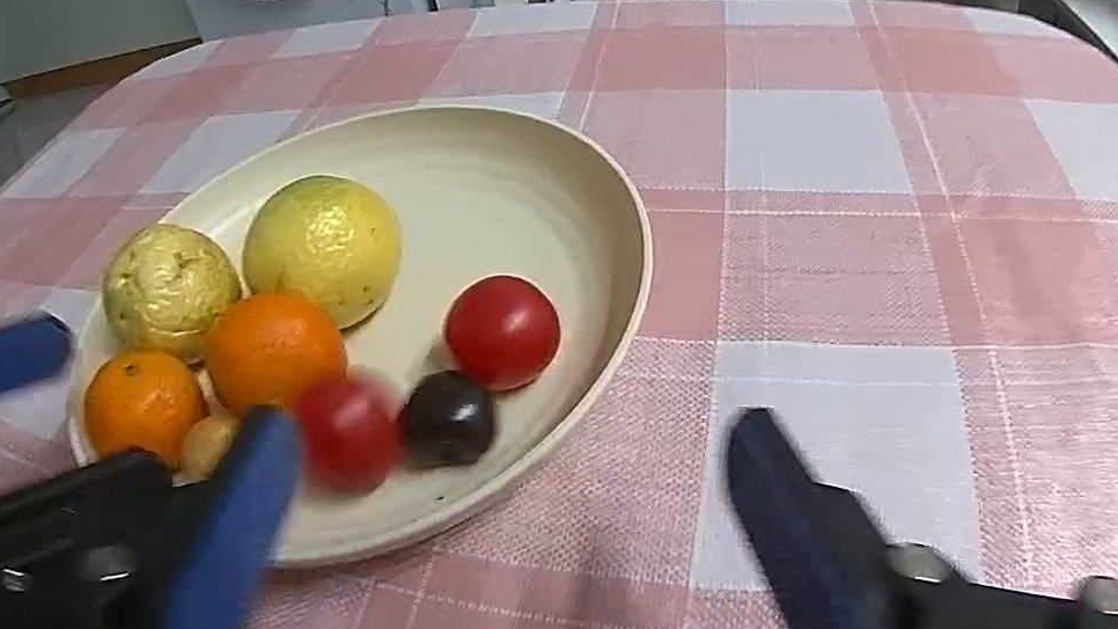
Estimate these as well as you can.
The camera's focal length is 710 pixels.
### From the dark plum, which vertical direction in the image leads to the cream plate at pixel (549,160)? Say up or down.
up

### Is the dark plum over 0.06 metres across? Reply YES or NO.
NO

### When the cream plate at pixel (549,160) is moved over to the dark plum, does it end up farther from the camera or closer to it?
closer

